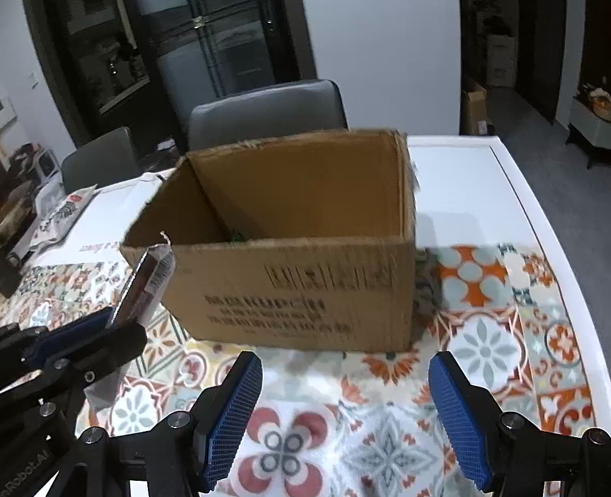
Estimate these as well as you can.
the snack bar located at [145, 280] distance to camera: 143 mm
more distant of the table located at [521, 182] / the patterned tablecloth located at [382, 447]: the table
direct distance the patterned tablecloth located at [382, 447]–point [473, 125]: 1393 mm
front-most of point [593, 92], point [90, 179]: point [90, 179]
